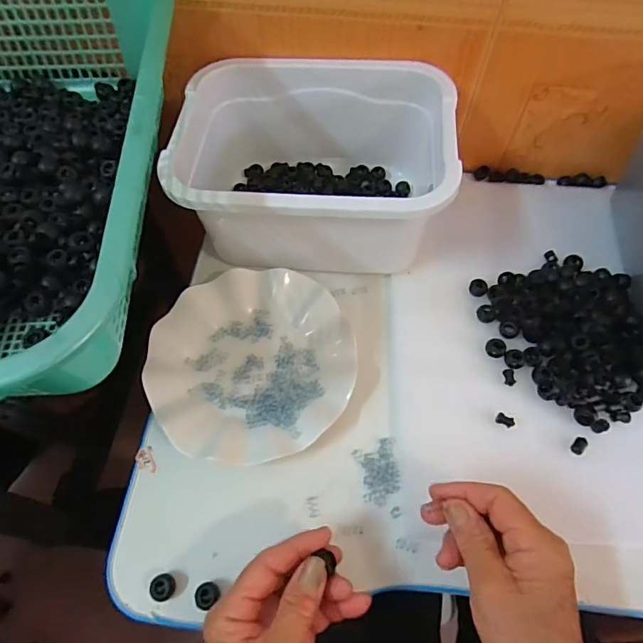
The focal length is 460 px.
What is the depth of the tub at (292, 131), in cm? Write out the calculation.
Opposite edges: (156, 167), (462, 165)
Actual size ≈ 29.9 cm
Size in pixels = √((462 - 156)² + (167 - 165)²) = 306 px
Depth = focal length × actual size / size in pixels = 460 × 29.9 / 306 = 44.9 cm
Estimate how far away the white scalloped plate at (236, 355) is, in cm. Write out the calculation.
Opposite edges: (142, 368), (357, 368)
Actual size ≈ 19.5 cm
Size in pixels = 357 - 142 = 215 px
Depth = focal length × actual size / size in pixels = 460 × 19.5 / 215 = 41.7 cm
